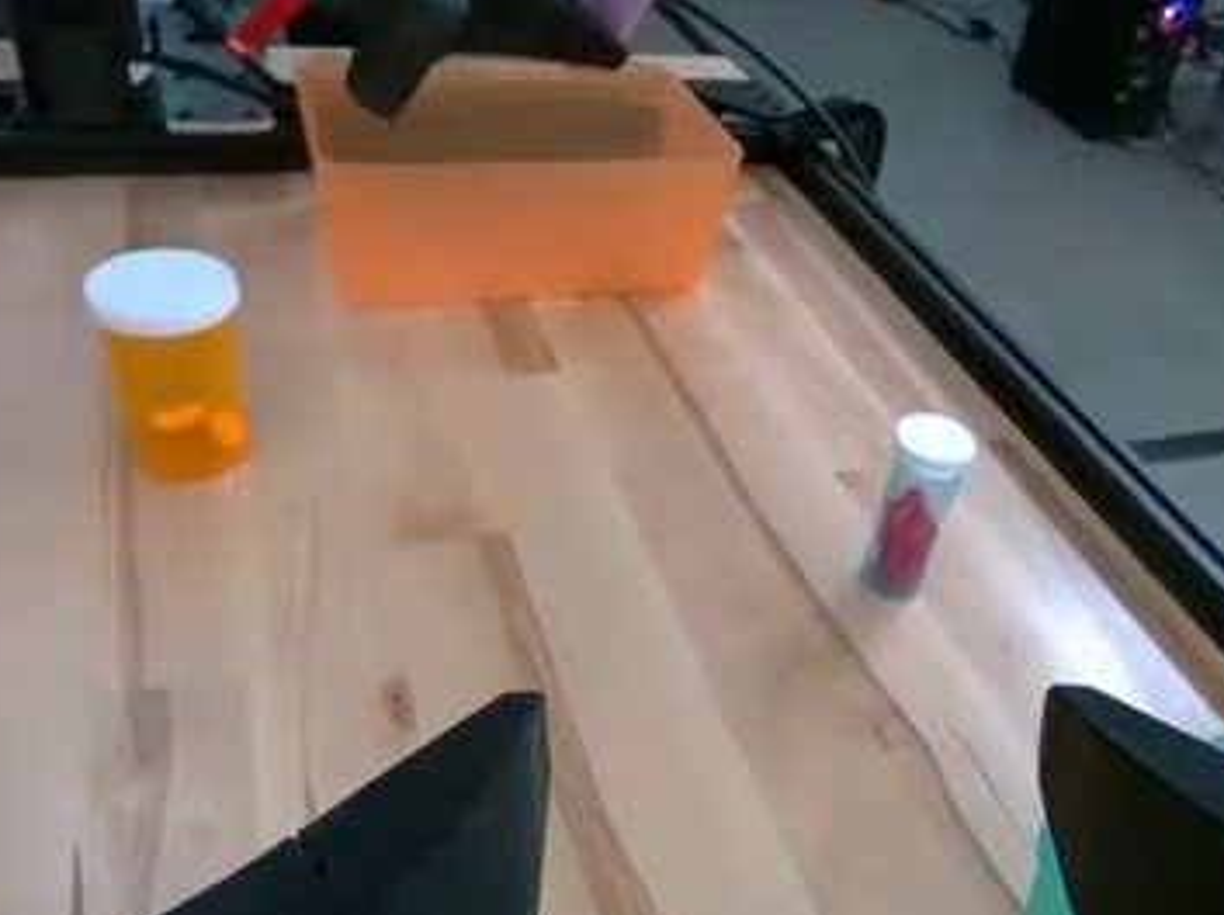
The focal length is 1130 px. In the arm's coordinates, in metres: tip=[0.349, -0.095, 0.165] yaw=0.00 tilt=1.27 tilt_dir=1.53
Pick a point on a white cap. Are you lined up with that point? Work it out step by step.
White cap: pixel (161, 292)
Where the gripper would land if lowered vertically: below the image
Gap right in the image ≈ -0.173 m
Gap up in the image ≈ 0.254 m
Image right, in the arm's axes = (cos(yaw), sin(yaw)) = (cos(0.00), sin(0.00)) = (1.000, 0.000)
Image up, in the arm's axes = (-sin(yaw), cos(yaw)) = (0.000, 1.000)
Move = gap right · image right + gap up · image up = -0.173 · (1.000, 0.000) + 0.254 · (0.000, 1.000) = (-0.173, 0.254) m
New position = tip + move = (0.349, -0.095) + (-0.173, 0.254) = (0.176, 0.159) m
Length of the move = √((-0.173)² + 0.254²) = 0.307 m
Lined up (within 0.02 m)? 0.307 ≥ 0.02, so no
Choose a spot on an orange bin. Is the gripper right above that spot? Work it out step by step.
Orange bin: pixel (539, 185)
Where the gripper would land if lowered vertically: below the image
Gap right in the image ≈ -0.072 m
Gap up in the image ≈ 0.399 m
Image right, in the arm's axes = (cos(yaw), sin(yaw)) = (cos(0.00), sin(0.00)) = (1.000, 0.000)
Image up, in the arm's axes = (-sin(yaw), cos(yaw)) = (0.000, 1.000)
Move = gap right · image right + gap up · image up = -0.072 · (1.000, 0.000) + 0.399 · (0.000, 1.000) = (-0.072, 0.399) m
New position = tip + move = (0.349, -0.095) + (-0.072, 0.399) = (0.277, 0.304) m
Length of the move = √((-0.072)² + 0.399²) = 0.405 m
Lined up (within 0.02 m)? 0.405 ≥ 0.02, so no
